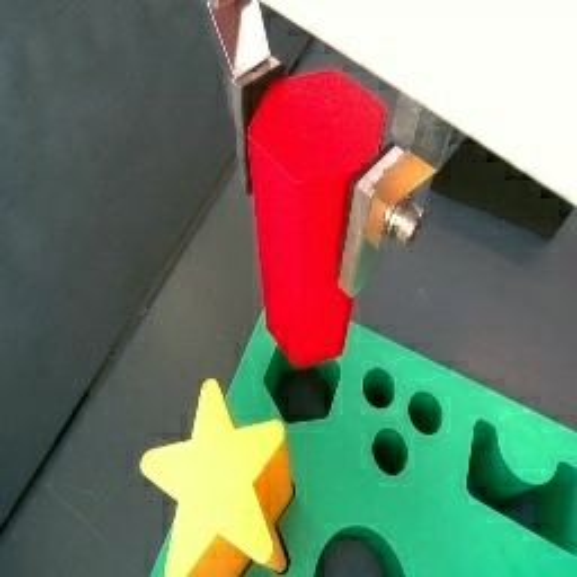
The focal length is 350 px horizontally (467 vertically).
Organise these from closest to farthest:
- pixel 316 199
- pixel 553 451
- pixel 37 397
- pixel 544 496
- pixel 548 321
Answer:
pixel 316 199
pixel 553 451
pixel 544 496
pixel 37 397
pixel 548 321

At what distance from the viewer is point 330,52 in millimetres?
483

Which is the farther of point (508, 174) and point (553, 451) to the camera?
point (508, 174)

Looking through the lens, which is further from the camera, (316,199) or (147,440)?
(147,440)

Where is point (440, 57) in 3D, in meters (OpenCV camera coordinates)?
(0.032, -0.035, 0.070)

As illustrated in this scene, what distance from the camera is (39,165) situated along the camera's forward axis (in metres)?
0.283

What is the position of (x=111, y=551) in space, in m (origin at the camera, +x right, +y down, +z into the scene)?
(-0.123, 0.141, 0.253)

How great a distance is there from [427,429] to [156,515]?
206mm

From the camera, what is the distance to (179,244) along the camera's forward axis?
360 millimetres

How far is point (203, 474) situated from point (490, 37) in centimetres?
12.5

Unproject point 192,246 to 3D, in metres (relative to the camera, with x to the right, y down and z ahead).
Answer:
(-0.091, -0.034, 0.361)

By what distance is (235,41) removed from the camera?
12.7cm

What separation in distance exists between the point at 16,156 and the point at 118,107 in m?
0.090

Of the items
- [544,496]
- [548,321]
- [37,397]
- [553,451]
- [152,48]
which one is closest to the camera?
[553,451]

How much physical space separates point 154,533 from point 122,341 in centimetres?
12.9

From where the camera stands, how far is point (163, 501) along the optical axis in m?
0.265

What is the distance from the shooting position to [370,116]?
0.127 m

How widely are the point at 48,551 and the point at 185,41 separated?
1.197 ft

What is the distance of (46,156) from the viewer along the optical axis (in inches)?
11.28

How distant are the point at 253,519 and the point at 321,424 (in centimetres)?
11.6

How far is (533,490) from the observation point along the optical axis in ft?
0.812

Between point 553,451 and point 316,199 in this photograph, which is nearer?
point 316,199

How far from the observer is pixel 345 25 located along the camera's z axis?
82 mm
